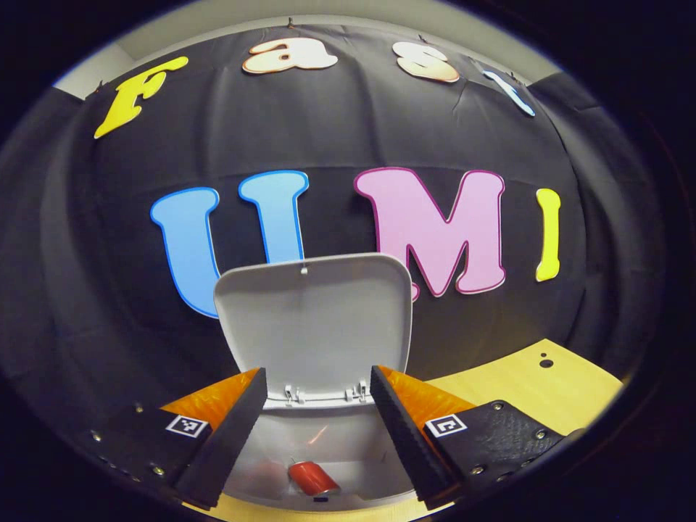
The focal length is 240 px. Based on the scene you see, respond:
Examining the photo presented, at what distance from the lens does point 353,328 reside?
8.59 inches

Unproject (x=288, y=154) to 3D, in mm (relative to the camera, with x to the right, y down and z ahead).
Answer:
(-106, -232, 391)

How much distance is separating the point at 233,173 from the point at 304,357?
1.270ft

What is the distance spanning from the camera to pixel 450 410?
7.8cm

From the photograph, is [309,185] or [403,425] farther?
[309,185]

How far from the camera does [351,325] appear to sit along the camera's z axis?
0.217 m

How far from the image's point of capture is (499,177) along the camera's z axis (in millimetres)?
439

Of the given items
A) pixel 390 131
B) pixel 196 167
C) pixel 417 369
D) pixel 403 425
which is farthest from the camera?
pixel 417 369

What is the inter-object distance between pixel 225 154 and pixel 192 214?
0.154 metres

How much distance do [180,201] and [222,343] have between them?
36.9cm

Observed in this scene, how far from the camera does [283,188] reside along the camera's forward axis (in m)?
0.397

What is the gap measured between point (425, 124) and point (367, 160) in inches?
7.35

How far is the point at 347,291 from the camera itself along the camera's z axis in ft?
0.679

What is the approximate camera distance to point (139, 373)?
403 mm

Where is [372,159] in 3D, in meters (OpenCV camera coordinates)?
(0.053, -0.226, 0.414)

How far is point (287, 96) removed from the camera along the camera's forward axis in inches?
14.37

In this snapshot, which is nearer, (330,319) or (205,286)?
(330,319)
